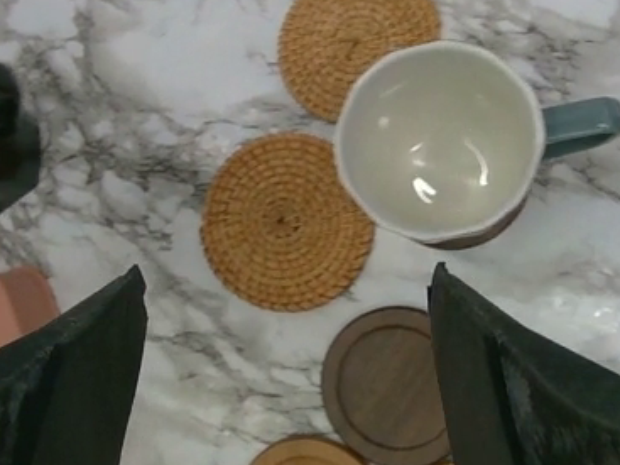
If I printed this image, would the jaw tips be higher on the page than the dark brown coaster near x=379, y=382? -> yes
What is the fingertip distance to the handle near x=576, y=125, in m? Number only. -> 0.171
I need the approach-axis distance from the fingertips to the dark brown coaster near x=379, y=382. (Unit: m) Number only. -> 0.082
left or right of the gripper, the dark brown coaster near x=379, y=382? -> right
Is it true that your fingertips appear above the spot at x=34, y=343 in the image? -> yes
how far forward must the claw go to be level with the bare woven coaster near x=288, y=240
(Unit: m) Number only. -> 0.157
